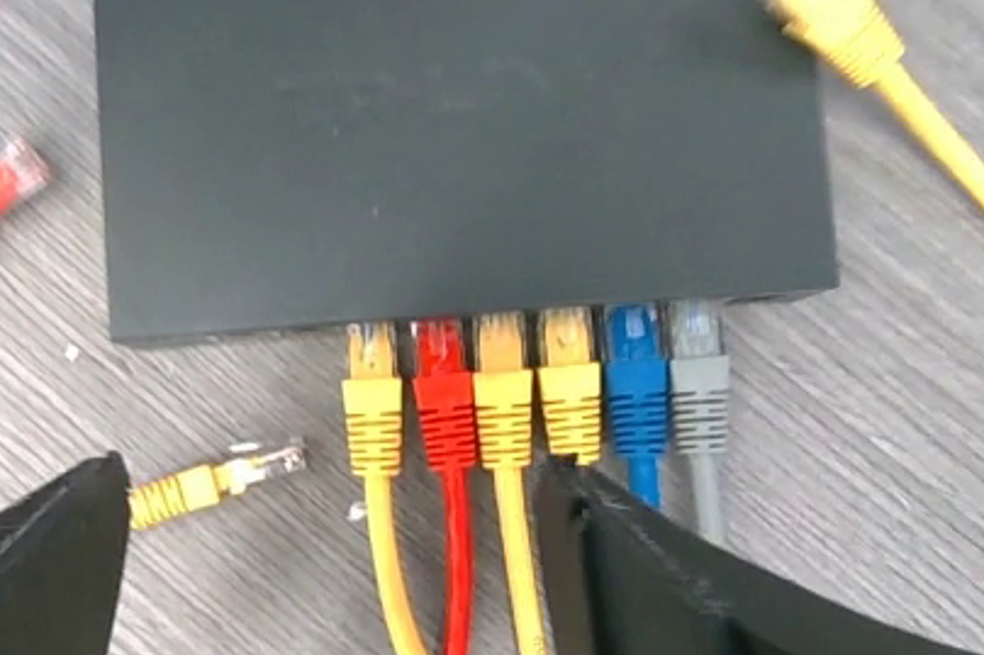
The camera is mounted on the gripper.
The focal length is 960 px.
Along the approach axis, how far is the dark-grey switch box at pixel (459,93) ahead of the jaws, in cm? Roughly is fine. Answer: about 10 cm
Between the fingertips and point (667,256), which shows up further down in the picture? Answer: the fingertips
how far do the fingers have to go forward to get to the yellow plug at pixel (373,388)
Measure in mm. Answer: about 52 mm
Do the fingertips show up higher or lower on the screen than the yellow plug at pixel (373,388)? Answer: lower
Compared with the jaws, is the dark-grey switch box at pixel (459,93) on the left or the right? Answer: right
